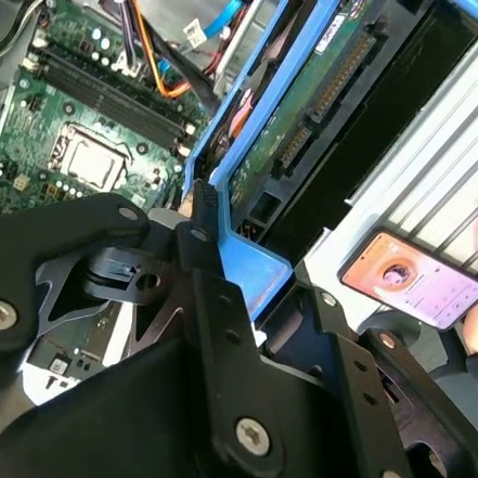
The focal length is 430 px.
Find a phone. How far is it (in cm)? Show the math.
Pixel: (397, 273)
Edges: (399, 309), (428, 253)
Size in the image = sqrt((428 - 399)^2 + (309 - 253)^2) = 63 px
Actual size: about 7.4 cm
Distance = focal length * actual size / size in the image = 430 * 7.4 / 63 = 50.5 cm
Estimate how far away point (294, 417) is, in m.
0.079
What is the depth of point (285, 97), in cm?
13.6
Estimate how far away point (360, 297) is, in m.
0.503
